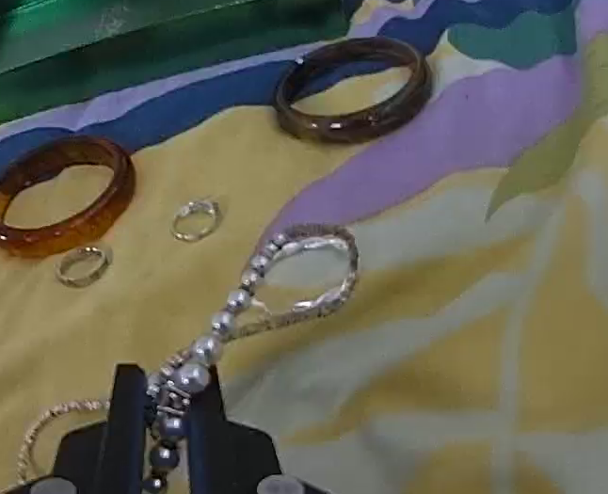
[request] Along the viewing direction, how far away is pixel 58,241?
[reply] I'd estimate 8.9 in.
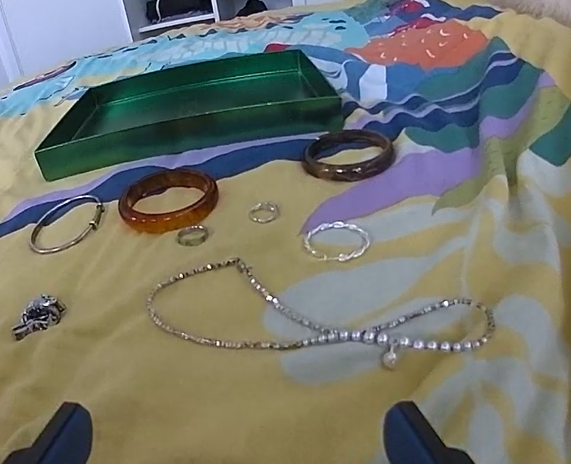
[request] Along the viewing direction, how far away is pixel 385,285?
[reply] I'd estimate 8.3 in.
